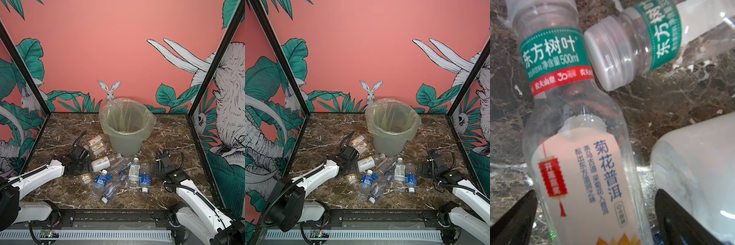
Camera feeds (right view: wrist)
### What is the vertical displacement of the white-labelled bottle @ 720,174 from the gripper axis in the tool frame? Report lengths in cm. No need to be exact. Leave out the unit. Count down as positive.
-3

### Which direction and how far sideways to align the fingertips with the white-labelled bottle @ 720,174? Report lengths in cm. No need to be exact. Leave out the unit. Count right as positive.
7

